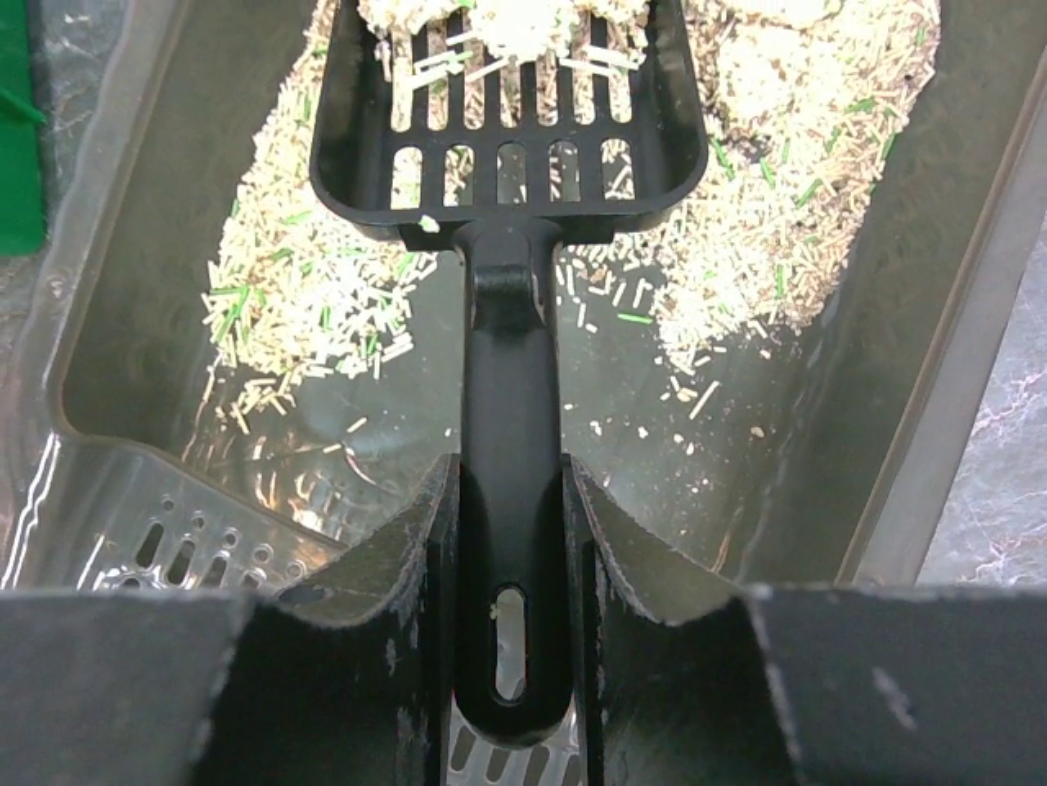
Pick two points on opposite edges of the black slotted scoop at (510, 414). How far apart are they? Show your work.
Physical span ≈ 13.8 cm
Edge pixels: (509, 129), (512, 745)
Span in pixels = √((512 − 509)² + (745 − 129)²) = 616 px
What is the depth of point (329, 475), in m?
0.243
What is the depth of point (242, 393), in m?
0.245
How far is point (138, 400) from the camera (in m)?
0.212
